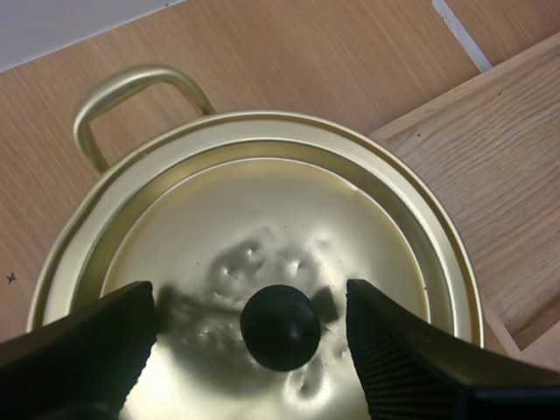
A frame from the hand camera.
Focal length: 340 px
| the black knob located at (280, 328) camera depth | 10.3 cm |
| sensor-to-lid located at (263, 201) distance | 14.1 cm |
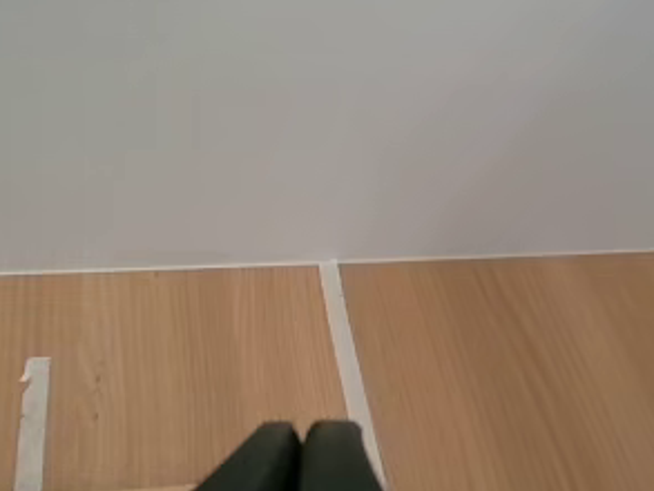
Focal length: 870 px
| the surface at (135, 177) camera depth | 46.4 cm |
| sensor-to-surface at (409, 451) distance | 45.8 cm |
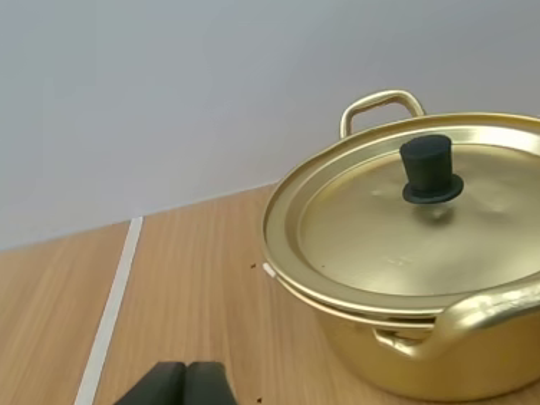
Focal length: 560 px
| the gold pot located at (454, 348) camera depth | 19.4 cm |
| sensor-to-surface at (240, 366) distance | 30.6 cm |
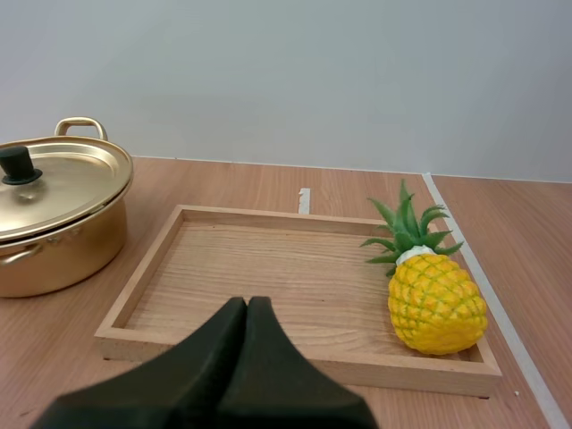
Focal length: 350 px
| the yellow pineapple located at (437, 299) camera depth | 21.0 cm |
| sensor-to-surface at (433, 216) distance | 28.4 cm |
